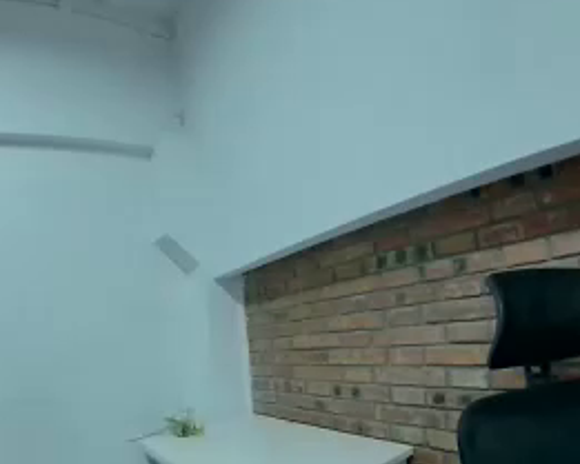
[request] What's the straight distance from the surface at (187, 316) over to the surface at (352, 174)?
[reply] 3.2 feet.
[request] Say whether the surface at (267, 125) is located less than 7 feet from the camera that shot this.
[reply] Yep.
[request] distance the surface at (267, 125) and the surface at (227, 247)
[reply] 1.7 feet.
[request] Estimate how far from the lens the surface at (227, 247) is.
[reply] 4.9 feet.
[request] Out of the surface at (352, 174) and the surface at (265, 83), which is closer in?
[reply] The surface at (352, 174).
[request] Estimate the true distance between the surface at (265, 83) and the surface at (338, 385).
[reply] 3.9 feet.
[request] How far is the surface at (338, 385) from me, looking through this camera?
[reply] 3.7 feet.
[request] which is nearer, the surface at (143, 414) or the surface at (187, 316)
[reply] The surface at (143, 414).
